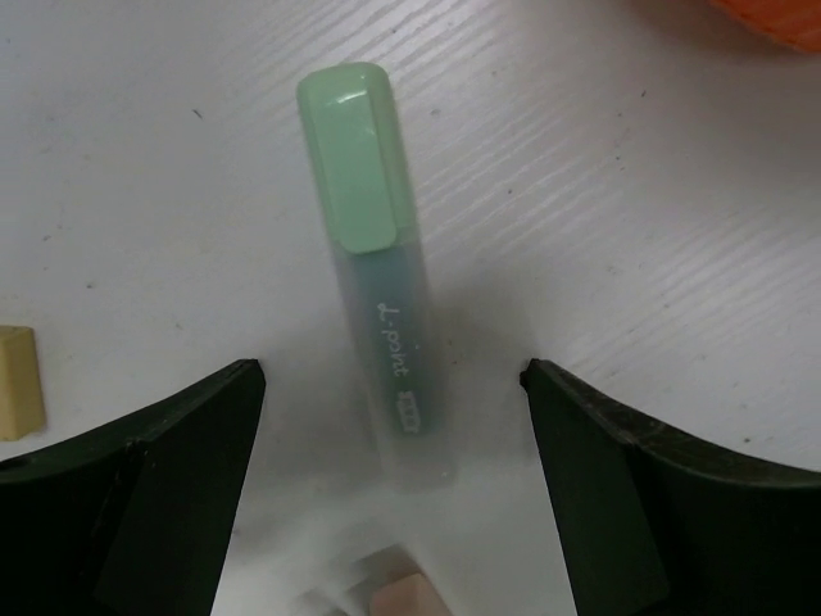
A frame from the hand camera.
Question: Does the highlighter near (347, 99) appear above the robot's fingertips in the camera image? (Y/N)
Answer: Y

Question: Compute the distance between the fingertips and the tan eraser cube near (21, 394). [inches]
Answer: 4.4

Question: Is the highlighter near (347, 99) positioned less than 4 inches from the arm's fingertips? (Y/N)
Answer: Y

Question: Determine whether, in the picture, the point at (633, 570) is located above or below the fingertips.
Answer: below

